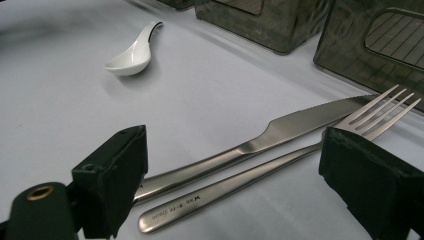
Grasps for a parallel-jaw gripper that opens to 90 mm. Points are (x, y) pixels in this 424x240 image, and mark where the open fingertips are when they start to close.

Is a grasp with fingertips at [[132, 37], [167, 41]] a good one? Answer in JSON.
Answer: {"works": true}

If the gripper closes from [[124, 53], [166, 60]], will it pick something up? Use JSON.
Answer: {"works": true}

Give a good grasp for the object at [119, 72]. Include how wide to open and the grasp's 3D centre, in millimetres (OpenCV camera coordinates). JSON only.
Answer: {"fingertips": [[118, 52], [167, 47]], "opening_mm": 58, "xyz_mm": [-80, -81, 250]}

